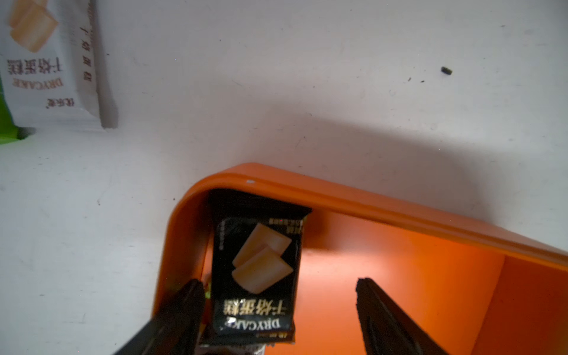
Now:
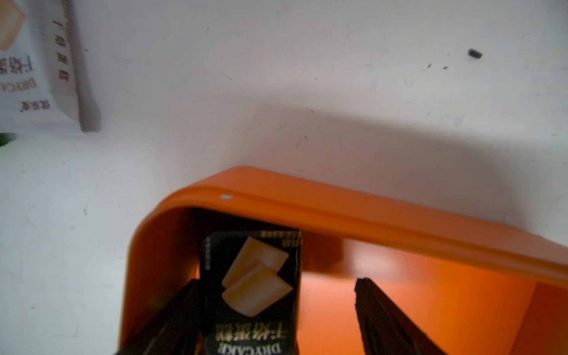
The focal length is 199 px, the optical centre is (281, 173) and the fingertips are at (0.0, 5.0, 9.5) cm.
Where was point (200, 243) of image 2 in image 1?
[216, 227]
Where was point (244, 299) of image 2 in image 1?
[251, 278]
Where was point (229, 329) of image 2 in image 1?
[236, 305]
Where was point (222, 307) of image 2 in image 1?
[231, 284]
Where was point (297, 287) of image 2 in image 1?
[297, 268]
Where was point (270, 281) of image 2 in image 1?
[274, 263]
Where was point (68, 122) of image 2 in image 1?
[90, 118]
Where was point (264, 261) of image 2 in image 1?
[270, 245]
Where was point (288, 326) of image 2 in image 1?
[288, 303]
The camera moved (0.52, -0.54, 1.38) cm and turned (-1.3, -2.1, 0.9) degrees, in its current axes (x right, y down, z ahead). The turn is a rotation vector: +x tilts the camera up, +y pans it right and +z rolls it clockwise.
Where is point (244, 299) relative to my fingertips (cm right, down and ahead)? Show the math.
Match in image 1: (251, 278)
Lens distortion: small
Without the rotation = (251, 278) rotated by (1.3, 2.1, -0.9) degrees = (260, 272)
Shift in y = 272 - 299 = -27 px
Pixels from centre = 272 - 173 = 99 px
Depth = (focal length * move down - pixels from centre * move ahead) / shift = (199 * (-0.54) - 99 * 1.38) / (-27) = (-107.46 - 136.62) / (-27) = -244.08 / (-27) = 9.0 cm
Right of the camera ≈ -1.7 cm
Down from the camera ≈ 5.4 cm
From the fingertips = (right, down, depth) - fingertips = (-1.7, 5.4, 9.0) - (0.0, 5.0, 9.5) = (-1.7, 0.4, -0.5) cm
Would closing now pinch that exact spot? yes
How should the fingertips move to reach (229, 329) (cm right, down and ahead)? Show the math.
Match in image 1: (236, 305)
Lens distortion: small
Without the rotation = (236, 305) rotated by (1.3, 2.1, -0.9) degrees = (246, 298)
Shift in y = 298 - 329 = -31 px
Pixels from centre = 298 - 173 = 125 px
Depth = (focal length * move down - pixels from centre * move ahead) / shift = (199 * (-0.54) - 125 * 1.38) / (-31) = (-107.46 - 172.5) / (-31) = -279.96 / (-31) = 9.0 cm
Right of the camera ≈ -2.3 cm
Down from the camera ≈ 6.6 cm
From the fingertips = (right, down, depth) - fingertips = (-2.3, 6.6, 9.0) - (0.0, 5.0, 9.5) = (-2.3, 1.6, -0.5) cm
Would closing now pinch that exact spot? maybe
